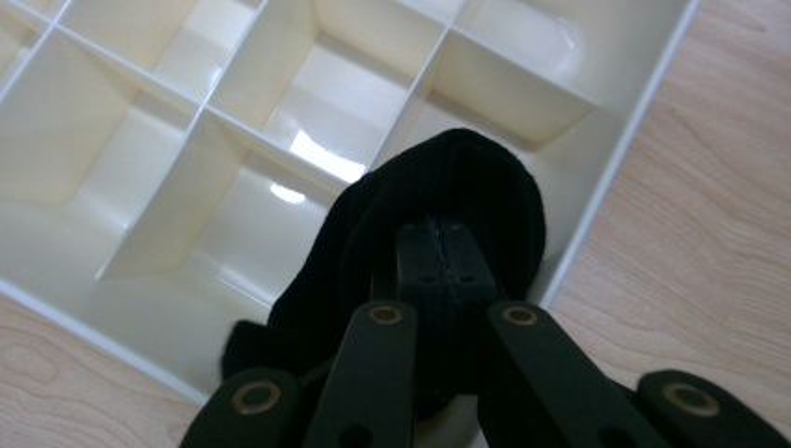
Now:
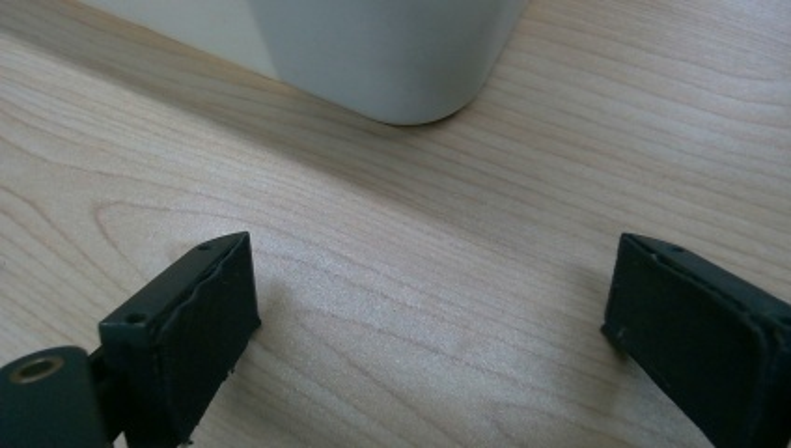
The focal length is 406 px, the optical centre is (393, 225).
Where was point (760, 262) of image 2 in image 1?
out of view
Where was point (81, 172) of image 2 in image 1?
[153, 400]
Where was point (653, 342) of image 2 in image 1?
on the gripper
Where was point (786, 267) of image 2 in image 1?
out of view
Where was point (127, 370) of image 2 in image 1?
on the gripper
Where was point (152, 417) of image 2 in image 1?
on the gripper
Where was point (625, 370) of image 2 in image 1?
out of view
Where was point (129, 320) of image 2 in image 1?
on the gripper
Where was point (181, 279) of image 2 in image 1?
on the gripper
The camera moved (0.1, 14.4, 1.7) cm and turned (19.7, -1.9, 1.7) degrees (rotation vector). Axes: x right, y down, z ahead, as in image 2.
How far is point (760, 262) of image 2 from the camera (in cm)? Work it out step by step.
Match in image 1: out of view, so can't triangulate
Estimated depth ≈ 10.3 cm
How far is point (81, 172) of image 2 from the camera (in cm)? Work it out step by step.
Match in image 1: (153, 400)
Lens distortion: small
Without the rotation = (153, 400) rotated by (-19.7, 1.9, -1.7) degrees = (121, 606)
Disparity in y = 606 - 172 = 434 px
Pixels from centre = 606 - 225 = 381 px
Depth = (focal length · move down - pixels from centre · move ahead) / disparity = (406 · 14.4 - 381 · 1.7) / 434 = (5846.4 - 647.7) / 434 = 5198.7 / 434 = 12.0 cm
